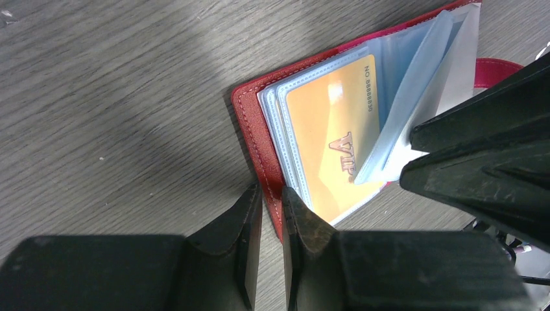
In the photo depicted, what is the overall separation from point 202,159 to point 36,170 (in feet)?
0.202

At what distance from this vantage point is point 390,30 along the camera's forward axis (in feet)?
0.482

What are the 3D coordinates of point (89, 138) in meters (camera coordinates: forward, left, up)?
(0.107, 0.071, 0.007)

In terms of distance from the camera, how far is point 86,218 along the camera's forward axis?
0.386 feet

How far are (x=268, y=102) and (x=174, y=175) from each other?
0.054 m

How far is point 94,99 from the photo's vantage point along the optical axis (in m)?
0.103

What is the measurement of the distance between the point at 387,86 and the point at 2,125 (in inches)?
6.63

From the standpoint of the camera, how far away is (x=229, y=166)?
139 mm

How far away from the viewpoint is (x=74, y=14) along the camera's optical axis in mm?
91

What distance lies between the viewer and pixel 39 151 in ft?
0.332

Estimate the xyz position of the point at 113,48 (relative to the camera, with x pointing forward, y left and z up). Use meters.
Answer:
(0.099, 0.058, 0.039)

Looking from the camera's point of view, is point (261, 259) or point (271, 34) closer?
point (271, 34)

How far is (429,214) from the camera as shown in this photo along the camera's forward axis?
24.7cm

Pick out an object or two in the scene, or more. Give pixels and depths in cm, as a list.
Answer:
- orange-yellow credit card [328, 139]: 14.8 cm

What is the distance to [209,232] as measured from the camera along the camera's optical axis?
0.082 m

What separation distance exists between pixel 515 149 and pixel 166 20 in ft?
0.452

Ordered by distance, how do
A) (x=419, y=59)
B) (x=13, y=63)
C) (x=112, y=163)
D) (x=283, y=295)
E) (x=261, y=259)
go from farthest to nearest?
1. (x=283, y=295)
2. (x=261, y=259)
3. (x=419, y=59)
4. (x=112, y=163)
5. (x=13, y=63)

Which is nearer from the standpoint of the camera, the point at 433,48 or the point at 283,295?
the point at 433,48
